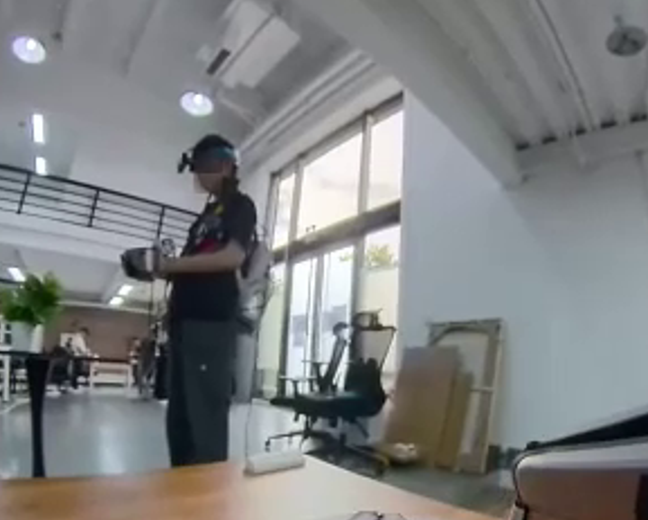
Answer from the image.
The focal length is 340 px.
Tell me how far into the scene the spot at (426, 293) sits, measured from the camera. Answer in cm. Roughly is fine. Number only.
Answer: 311
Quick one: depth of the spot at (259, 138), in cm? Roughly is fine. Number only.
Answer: 589
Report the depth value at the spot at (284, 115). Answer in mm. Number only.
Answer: 5371
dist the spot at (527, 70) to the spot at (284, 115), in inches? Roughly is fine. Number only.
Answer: 159
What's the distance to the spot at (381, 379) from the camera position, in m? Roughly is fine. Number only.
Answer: 2.40
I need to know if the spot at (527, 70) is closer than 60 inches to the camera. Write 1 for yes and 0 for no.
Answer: 0
